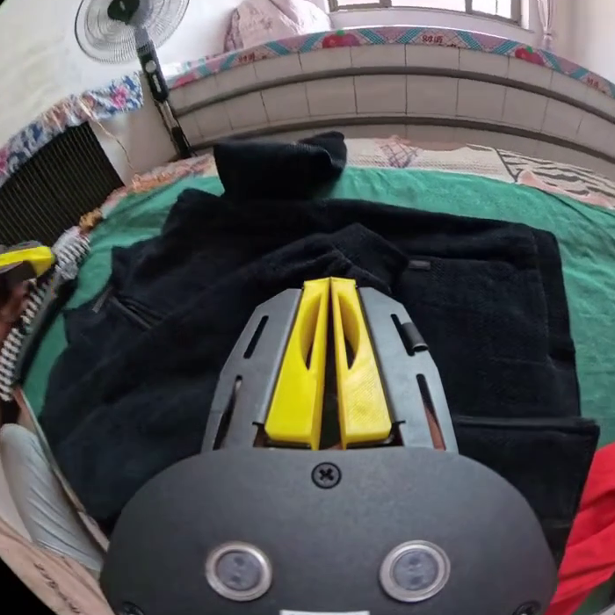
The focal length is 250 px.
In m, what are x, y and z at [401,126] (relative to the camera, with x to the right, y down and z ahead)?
(0.458, -0.918, 0.982)

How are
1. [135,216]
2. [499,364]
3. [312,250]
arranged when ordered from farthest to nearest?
[135,216], [312,250], [499,364]

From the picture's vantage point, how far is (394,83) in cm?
83.4

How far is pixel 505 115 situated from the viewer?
73.3 cm

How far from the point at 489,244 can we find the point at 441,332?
16.5 cm

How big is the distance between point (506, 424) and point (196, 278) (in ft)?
1.56

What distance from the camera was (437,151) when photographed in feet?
1.74

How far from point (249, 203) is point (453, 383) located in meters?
0.42

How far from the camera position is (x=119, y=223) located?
735mm

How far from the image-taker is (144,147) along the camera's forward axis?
1240 millimetres

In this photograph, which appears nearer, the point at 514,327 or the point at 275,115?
the point at 514,327

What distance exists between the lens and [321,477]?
50 mm

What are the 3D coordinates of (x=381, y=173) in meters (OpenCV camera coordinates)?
(0.159, -0.293, 0.474)

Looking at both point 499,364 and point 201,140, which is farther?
point 201,140

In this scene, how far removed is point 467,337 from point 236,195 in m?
0.50

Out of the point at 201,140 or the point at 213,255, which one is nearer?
the point at 213,255

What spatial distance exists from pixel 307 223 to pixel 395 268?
161mm

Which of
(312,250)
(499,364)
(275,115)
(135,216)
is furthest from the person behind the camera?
(275,115)

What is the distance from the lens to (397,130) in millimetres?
1007

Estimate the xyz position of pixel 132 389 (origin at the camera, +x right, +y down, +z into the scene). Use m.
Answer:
(-0.258, 0.122, 0.304)

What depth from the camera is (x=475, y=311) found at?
0.811 feet

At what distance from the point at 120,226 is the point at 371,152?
874 mm

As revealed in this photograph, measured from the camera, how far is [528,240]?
0.844 ft
